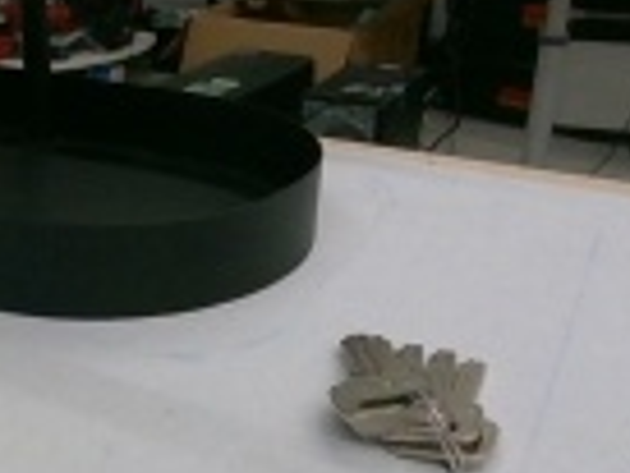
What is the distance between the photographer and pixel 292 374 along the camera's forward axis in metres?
0.269

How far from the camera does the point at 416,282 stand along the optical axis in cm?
32.9

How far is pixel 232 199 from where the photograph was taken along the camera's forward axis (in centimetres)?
38.5

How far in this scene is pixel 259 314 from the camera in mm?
299

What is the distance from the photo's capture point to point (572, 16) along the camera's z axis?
1876 mm

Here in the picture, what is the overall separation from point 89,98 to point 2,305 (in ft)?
0.541

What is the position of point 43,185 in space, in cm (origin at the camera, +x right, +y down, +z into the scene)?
(-10.7, -2.0, 38.4)

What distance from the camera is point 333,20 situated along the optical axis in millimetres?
2554

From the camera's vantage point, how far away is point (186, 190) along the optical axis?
38.7 cm

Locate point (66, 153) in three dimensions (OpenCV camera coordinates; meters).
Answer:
(-0.107, -0.036, 0.421)

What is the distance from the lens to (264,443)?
9.33 inches

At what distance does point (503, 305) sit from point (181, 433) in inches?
4.78

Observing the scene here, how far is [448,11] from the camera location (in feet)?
9.872

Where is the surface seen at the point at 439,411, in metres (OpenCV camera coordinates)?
(0.027, 0.040, 0.241)

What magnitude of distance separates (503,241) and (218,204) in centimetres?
10.0
